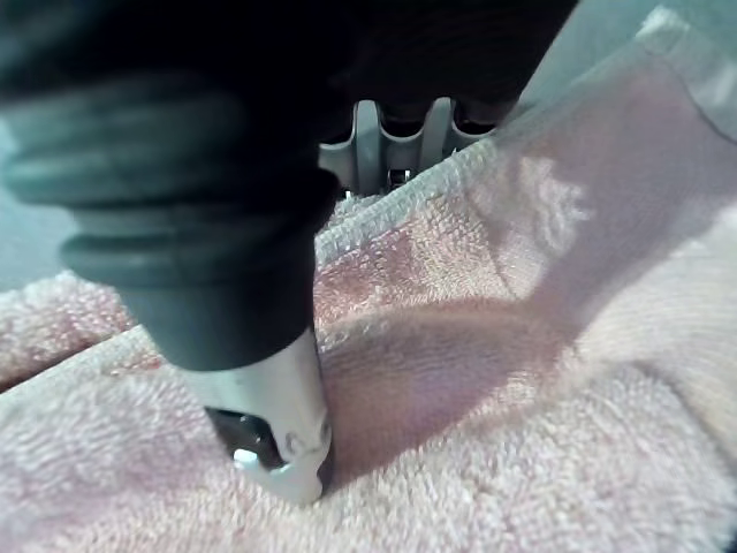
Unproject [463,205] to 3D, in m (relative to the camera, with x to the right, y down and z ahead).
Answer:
(0.034, -0.027, 0.112)

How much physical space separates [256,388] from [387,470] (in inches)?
1.55

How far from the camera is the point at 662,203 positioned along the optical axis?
13.2 centimetres

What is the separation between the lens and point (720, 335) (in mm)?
98

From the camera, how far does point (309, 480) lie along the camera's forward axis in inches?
2.93

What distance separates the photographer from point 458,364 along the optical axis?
94mm

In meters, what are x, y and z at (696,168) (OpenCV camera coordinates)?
(0.132, -0.047, 0.133)

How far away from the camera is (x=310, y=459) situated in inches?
2.88

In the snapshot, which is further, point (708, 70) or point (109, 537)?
point (708, 70)

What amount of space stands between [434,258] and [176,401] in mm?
79

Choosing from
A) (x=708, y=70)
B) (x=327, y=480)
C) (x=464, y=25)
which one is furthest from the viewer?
(x=708, y=70)

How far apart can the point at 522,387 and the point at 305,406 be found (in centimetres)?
5.7

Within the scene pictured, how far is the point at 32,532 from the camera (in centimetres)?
8.1

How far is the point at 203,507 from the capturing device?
8.2cm

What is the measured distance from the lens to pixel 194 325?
0.055m

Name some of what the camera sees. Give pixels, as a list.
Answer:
- cloth (518, 404)

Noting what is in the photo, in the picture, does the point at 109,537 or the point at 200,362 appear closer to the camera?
the point at 200,362

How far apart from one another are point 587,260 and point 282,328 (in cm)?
11.2
